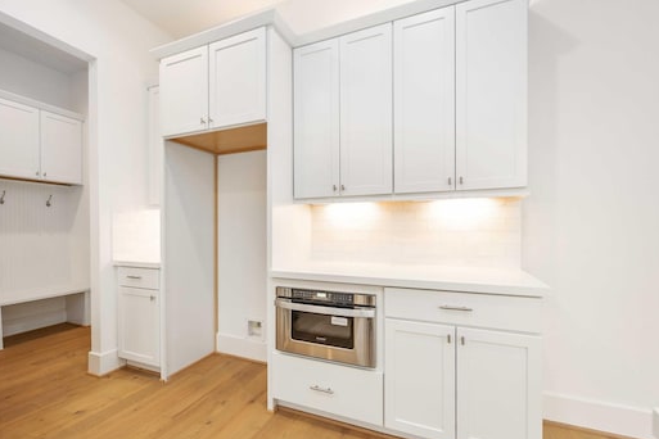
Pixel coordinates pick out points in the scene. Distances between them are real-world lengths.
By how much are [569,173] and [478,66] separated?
2.81 feet

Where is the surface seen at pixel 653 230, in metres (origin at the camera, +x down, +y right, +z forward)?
(0.07, 1.78, 1.96)

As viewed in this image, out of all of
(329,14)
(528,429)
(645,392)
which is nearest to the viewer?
(528,429)

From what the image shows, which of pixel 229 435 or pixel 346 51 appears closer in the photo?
pixel 229 435

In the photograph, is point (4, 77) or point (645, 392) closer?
point (645, 392)

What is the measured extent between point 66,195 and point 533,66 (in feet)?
15.5

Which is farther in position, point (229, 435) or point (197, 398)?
point (197, 398)

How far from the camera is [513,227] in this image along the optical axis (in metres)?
2.16

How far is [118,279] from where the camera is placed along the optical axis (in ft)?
8.38

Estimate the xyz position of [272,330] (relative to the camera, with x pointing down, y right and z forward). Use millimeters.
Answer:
(724, -377, 2048)

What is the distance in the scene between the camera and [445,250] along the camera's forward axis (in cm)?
228

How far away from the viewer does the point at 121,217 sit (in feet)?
8.74

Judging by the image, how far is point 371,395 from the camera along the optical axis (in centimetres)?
181

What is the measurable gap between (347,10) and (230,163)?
157cm

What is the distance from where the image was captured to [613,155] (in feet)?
6.66

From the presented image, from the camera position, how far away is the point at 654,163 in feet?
6.47

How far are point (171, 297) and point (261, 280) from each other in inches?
29.0

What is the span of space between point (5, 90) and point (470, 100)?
172 inches

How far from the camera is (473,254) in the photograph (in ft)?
7.26

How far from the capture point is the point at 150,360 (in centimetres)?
241

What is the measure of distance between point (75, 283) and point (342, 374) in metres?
3.52

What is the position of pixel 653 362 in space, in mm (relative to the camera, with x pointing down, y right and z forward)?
(806, 1787, 1940)

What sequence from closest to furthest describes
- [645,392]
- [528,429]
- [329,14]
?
[528,429] → [645,392] → [329,14]
